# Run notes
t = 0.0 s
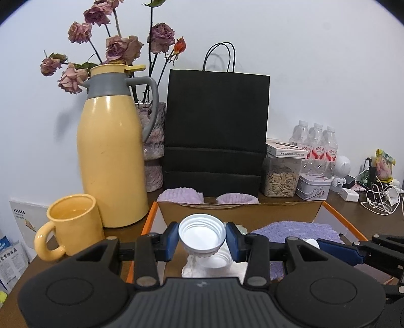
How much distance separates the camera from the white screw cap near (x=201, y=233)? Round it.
The depth is 0.14 meters.
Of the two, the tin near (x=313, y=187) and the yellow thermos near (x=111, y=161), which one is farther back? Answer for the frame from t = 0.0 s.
The tin is the farther one.
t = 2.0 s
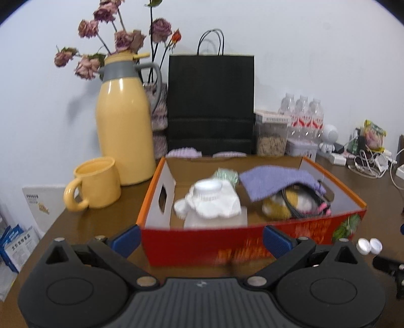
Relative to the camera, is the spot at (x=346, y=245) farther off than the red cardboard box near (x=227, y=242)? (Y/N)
N
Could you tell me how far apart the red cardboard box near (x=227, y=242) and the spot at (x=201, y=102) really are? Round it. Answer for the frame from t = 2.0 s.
Approximately 0.43 meters.
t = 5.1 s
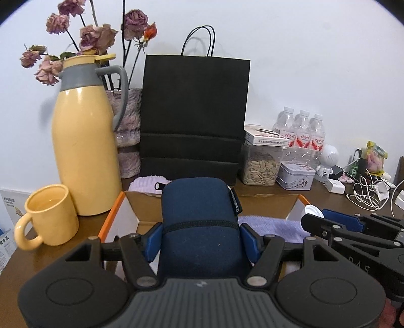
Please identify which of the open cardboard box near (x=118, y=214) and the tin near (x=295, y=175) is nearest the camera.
Going with the open cardboard box.
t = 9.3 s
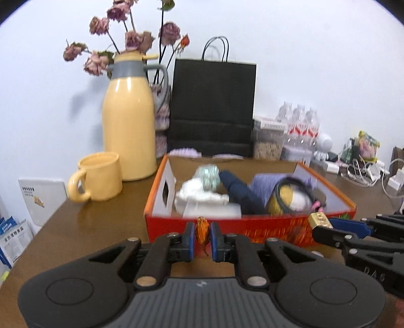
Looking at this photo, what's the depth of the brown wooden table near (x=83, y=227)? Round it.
Roughly 0.27 meters from the viewpoint.
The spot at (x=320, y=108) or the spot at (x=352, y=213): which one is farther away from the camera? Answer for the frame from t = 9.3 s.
The spot at (x=320, y=108) is the farther one.
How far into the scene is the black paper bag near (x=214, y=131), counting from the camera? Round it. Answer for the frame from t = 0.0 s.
About 0.45 meters.
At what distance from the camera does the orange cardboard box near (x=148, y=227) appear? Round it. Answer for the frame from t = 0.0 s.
I'd say 0.24 meters.
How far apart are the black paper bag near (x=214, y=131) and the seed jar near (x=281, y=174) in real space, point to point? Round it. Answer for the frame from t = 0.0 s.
Estimated: 0.21 meters.
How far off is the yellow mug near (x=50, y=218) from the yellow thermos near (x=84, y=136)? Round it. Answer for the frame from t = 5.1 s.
Roughly 0.15 meters in a straight line.
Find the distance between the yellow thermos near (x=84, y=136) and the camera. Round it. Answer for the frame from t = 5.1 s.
Its depth is about 0.27 meters.
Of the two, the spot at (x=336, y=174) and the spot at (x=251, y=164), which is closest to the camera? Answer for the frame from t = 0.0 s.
The spot at (x=251, y=164).
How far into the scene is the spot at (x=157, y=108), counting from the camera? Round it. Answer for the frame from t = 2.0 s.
About 0.51 meters.
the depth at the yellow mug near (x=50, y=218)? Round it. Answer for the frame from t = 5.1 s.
Depth: 0.23 meters.
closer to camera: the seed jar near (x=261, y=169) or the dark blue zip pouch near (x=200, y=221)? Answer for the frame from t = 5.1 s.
The dark blue zip pouch is closer.
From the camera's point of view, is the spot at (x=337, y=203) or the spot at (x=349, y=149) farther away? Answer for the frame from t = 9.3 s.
It's the spot at (x=349, y=149).
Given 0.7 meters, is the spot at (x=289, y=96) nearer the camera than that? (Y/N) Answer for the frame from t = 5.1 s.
Y
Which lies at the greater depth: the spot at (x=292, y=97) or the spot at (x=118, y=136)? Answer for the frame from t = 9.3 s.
The more distant is the spot at (x=292, y=97).
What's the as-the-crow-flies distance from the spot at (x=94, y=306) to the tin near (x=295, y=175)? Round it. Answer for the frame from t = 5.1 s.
Estimated: 0.53 meters.
